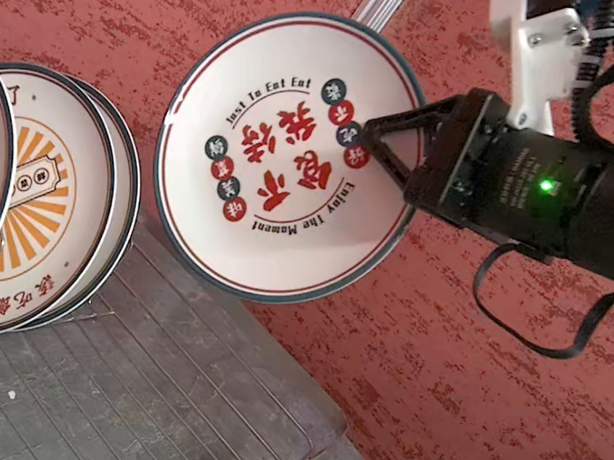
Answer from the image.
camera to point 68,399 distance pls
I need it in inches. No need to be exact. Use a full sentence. The z-distance from the camera to point 68,399 is 17in.
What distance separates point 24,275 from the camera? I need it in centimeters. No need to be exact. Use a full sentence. Point 24,275 has a depth from the camera of 37cm.
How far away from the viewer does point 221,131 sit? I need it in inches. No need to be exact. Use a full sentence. Seen from the camera, point 221,131 lies at a depth of 18in.
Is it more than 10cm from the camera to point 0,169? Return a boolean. true
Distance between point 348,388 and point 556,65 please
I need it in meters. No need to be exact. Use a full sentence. The distance of point 348,388 from point 556,65 is about 0.56m.
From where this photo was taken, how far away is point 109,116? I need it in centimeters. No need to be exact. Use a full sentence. In camera coordinates, point 109,116 has a depth of 40cm.
